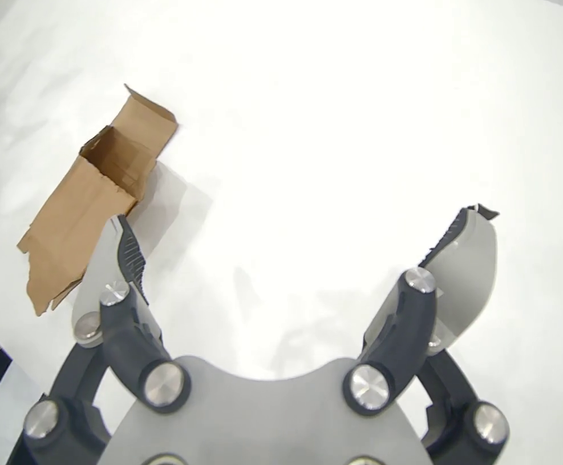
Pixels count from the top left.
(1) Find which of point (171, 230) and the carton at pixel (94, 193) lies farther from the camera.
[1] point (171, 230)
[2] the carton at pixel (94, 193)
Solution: 1
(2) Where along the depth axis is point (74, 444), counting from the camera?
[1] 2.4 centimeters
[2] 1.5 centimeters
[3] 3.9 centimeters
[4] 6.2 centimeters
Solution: 4
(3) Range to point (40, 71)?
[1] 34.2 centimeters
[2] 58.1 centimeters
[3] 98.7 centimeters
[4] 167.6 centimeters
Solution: 1
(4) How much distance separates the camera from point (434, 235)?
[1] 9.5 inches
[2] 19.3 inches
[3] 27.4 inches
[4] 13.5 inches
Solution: 1
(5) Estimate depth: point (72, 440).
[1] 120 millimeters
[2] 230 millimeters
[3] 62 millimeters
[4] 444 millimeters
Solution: 3
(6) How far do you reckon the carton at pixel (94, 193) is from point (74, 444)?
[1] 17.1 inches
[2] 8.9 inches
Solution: 2
